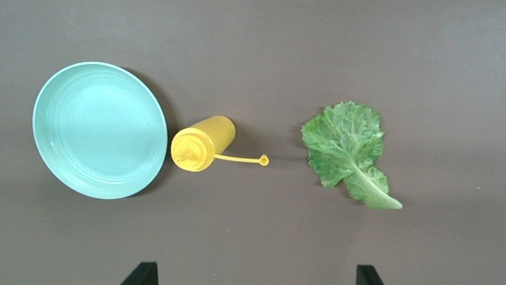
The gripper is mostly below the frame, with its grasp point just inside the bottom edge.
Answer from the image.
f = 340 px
To point right at the green lettuce leaf, the image-frame shift for the gripper is up.
The alignment correction needed for the yellow squeeze bottle in the tool frame is 75 millimetres to the left and 41 millimetres up.
In gripper coordinates, the offset from the fingertips to the mint-green plate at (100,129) is 258 millimetres to the left, 49 millimetres up and 350 millimetres forward.
Measured sideways from the fingers, the position of the green lettuce leaf is 99 millimetres to the right.
